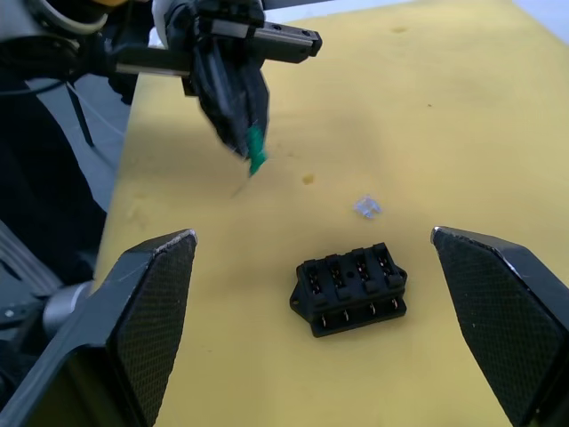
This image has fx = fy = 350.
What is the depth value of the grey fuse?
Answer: 11.5 inches
